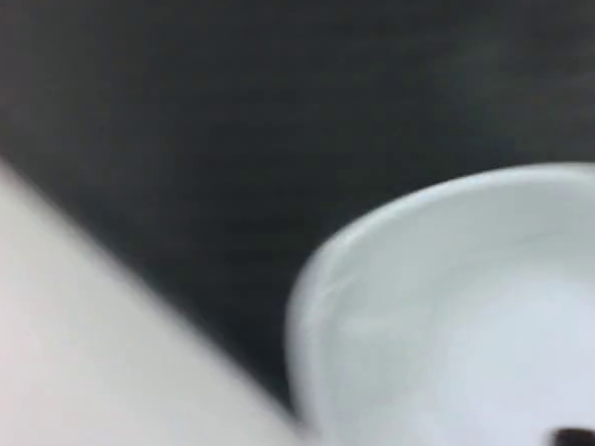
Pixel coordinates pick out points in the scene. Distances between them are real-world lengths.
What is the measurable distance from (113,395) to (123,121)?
93 mm

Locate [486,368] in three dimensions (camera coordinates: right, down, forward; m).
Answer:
(0.060, 0.047, 0.289)

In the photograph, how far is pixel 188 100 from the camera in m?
0.307

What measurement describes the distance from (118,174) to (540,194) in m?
0.138

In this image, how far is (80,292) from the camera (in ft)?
1.044

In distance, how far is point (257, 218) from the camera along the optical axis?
0.304m

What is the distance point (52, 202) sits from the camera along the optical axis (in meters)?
0.317

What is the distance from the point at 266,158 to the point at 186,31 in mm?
49

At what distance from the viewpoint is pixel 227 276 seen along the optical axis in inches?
12.08

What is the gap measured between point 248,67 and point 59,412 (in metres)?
0.134

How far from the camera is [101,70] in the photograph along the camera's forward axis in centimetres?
31.2

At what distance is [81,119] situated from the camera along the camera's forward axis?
1.030 feet

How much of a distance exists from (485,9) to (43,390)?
19.5cm

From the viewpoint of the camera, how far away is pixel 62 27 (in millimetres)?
314

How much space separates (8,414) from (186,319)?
0.234 ft

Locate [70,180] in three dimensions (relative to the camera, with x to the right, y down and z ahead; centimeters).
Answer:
(-7.6, -1.4, 31.5)

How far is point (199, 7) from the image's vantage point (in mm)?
306

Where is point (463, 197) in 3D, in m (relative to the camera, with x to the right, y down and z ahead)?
(0.051, -0.008, 0.280)
